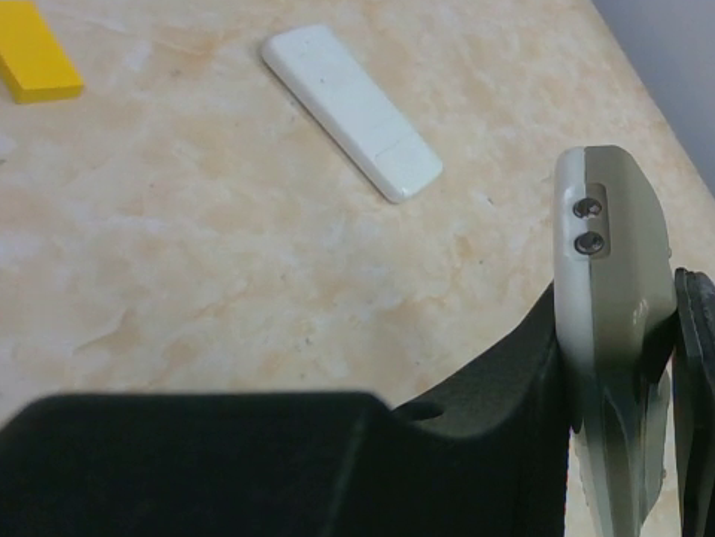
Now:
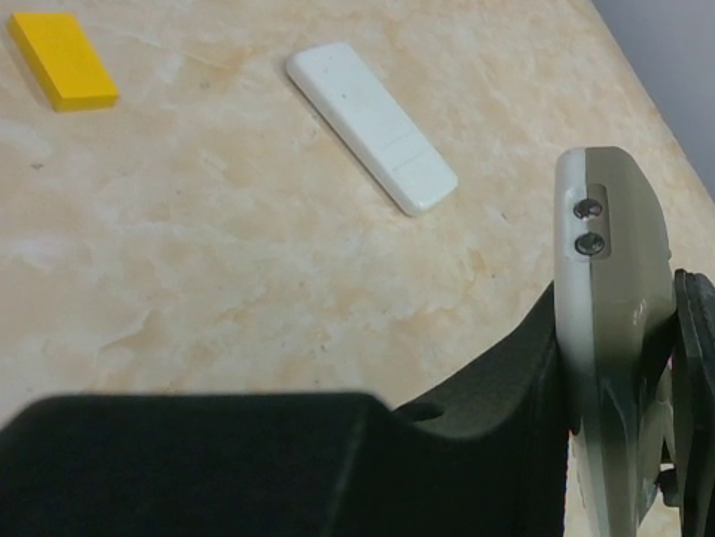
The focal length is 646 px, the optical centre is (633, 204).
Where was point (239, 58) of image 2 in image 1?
[211, 44]
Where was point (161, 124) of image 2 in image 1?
[131, 114]
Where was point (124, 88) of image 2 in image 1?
[90, 78]
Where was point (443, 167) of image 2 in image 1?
[427, 152]
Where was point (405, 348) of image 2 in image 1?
[392, 338]
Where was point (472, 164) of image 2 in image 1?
[457, 148]
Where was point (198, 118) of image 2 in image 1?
[170, 107]
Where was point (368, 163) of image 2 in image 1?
[349, 150]
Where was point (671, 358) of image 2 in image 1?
moved
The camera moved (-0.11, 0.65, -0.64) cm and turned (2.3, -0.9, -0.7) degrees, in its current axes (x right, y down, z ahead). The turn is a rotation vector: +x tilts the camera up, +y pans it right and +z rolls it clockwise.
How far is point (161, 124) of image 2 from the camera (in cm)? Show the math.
In image 1: (131, 114)
Lens distortion: too large to triangulate
Depth ≈ 34.9 cm
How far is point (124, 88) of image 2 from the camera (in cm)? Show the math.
In image 1: (90, 78)
Lens distortion: too large to triangulate
Depth ≈ 34.3 cm
